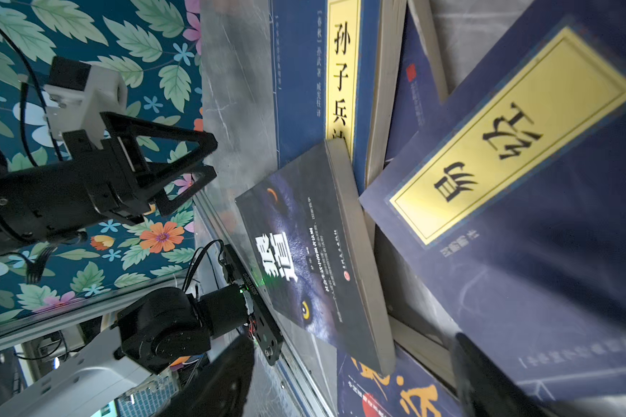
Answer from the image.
Which direction, right or left from the camera's perspective, does the outermost black book located at [301, 211] travel if someone pushes it directly away from the navy book located at [523, 202]?
=> left
Imagine showing someone this image flipped left-to-right; which object would they see farther right, the outermost black book located at [301, 211] or the navy book located at [523, 202]?
=> the outermost black book
